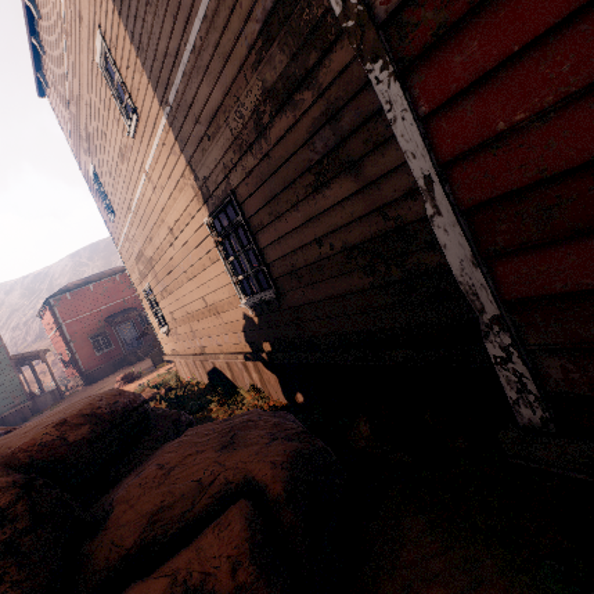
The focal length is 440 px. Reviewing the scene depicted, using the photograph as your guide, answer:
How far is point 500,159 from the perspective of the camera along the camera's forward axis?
66.1 inches

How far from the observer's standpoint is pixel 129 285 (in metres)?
35.3

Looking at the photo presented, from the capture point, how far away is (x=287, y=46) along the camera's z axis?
3.71 m

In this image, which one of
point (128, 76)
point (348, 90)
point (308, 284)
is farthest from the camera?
point (128, 76)

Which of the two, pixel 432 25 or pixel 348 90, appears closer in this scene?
pixel 432 25

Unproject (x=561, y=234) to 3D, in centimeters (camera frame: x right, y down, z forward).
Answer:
(93, -23, 161)

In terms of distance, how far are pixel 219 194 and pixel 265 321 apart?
6.55ft

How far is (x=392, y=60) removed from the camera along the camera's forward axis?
6.06 ft

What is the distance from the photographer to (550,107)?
1.46 meters

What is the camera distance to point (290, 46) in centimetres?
368

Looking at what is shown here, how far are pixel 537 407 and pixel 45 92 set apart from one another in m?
17.5

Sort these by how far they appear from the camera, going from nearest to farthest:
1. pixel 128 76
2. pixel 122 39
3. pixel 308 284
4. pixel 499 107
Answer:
1. pixel 499 107
2. pixel 308 284
3. pixel 122 39
4. pixel 128 76

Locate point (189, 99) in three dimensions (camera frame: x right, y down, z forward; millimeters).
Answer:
(-1449, -2640, 5688)

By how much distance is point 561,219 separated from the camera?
1592 millimetres

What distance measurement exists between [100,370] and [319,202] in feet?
109

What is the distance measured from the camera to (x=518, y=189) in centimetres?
166

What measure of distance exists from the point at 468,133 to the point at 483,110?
0.34ft

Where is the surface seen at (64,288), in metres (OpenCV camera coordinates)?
(-17.93, -0.68, 33.14)

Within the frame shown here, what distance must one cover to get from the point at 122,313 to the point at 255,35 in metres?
32.2

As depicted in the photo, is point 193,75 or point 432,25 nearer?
point 432,25

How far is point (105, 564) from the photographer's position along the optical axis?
2.77 metres

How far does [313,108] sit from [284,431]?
298 centimetres

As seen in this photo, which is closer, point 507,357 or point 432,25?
point 432,25
